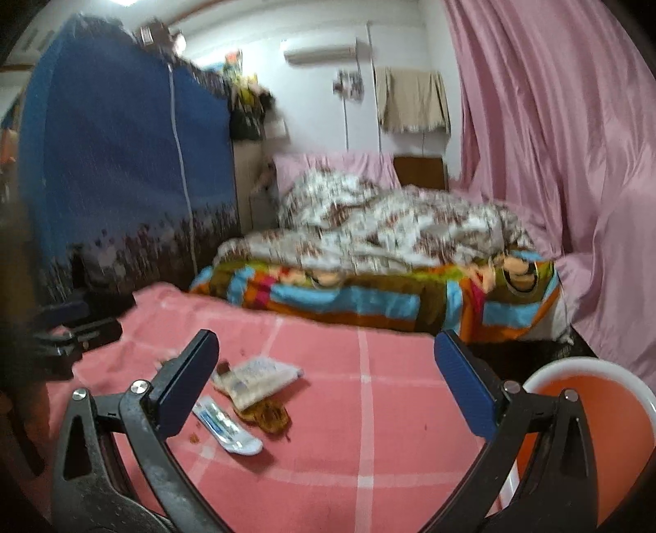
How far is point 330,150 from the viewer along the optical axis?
2.480 metres

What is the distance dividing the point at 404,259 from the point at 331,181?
75.1 centimetres

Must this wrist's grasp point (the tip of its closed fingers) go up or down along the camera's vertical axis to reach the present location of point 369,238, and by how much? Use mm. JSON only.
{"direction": "up", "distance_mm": 121}

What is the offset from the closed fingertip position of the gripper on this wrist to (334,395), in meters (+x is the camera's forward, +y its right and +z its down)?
(0.061, 0.009, 0.077)

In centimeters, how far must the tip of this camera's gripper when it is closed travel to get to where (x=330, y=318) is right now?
49.7

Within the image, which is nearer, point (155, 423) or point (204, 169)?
point (155, 423)

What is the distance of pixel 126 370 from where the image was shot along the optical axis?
0.200 m

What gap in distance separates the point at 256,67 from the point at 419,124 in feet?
6.486

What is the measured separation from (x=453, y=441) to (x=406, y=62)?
10.241ft

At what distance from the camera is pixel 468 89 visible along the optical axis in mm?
1239

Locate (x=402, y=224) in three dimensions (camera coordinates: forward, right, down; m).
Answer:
(0.967, 0.319, -0.145)

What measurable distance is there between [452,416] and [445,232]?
795 mm

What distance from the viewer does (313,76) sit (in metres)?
2.227

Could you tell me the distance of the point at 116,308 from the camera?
30.6cm

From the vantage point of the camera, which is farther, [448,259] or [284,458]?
[448,259]

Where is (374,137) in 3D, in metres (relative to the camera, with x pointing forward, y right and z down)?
(2.362, 0.543, -1.290)

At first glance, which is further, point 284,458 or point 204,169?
point 204,169

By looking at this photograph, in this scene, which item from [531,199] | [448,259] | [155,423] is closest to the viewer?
[155,423]

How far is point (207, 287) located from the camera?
656 mm

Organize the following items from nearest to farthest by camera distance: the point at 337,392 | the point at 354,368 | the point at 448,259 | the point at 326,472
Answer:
the point at 326,472 < the point at 337,392 < the point at 354,368 < the point at 448,259

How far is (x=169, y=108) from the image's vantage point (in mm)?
998

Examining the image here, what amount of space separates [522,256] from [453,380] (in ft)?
2.781

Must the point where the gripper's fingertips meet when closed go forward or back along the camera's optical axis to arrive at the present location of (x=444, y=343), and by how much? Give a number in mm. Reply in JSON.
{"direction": "back", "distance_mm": 30}

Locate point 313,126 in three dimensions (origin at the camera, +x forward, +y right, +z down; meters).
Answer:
(2.422, -0.104, -1.433)

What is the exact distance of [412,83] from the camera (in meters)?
2.019

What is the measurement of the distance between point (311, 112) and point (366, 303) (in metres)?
2.459

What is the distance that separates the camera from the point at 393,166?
7.623 ft
